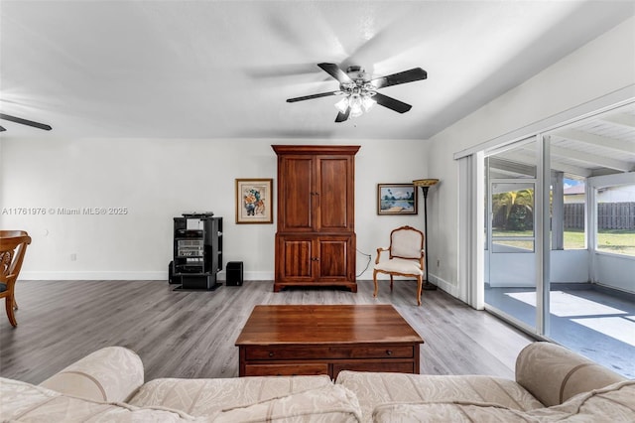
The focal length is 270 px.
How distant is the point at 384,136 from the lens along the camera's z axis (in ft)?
15.6

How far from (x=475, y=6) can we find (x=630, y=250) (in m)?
2.23

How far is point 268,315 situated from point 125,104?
3.20m

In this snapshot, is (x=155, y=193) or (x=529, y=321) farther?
(x=155, y=193)

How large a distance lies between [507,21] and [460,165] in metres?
2.28

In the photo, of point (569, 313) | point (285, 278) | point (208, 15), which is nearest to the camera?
point (208, 15)

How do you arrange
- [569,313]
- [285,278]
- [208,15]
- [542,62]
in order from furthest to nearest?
[285,278], [569,313], [542,62], [208,15]

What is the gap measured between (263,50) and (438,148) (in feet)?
11.3

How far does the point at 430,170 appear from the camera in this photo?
4.84 meters

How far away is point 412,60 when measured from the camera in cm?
230

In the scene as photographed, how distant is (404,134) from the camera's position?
461 cm

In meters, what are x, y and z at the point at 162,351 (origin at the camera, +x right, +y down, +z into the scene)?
(-1.40, 1.26, 2.39)

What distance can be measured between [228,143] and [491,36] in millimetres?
4124

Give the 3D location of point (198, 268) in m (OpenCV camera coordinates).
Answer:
(-1.94, 0.93, 4.34)

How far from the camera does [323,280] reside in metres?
4.24

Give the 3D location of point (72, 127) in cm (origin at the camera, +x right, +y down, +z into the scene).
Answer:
(-393, -135, 427)

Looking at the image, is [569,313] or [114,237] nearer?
[569,313]

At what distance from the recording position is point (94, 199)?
486 cm

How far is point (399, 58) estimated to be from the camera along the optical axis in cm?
227

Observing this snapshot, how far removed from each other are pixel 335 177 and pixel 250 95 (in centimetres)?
180

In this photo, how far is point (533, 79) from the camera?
253cm

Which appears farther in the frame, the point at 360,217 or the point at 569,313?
the point at 360,217

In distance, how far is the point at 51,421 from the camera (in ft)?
1.57
